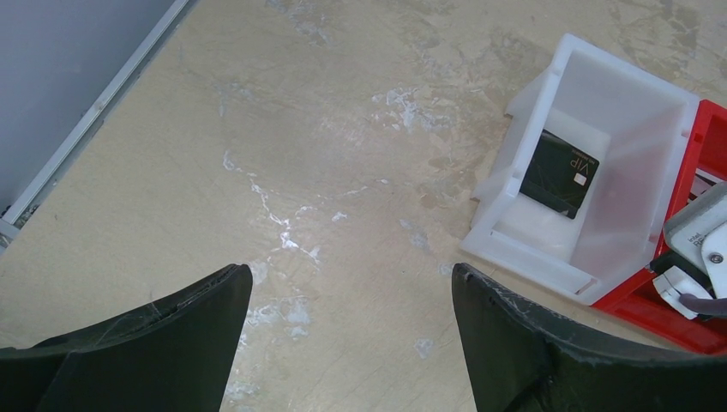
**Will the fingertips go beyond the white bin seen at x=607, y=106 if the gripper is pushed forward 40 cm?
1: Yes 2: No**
1

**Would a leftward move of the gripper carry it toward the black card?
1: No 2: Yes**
1

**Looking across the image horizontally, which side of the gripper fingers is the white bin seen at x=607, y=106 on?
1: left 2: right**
2

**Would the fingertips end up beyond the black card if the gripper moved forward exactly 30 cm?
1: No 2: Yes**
2

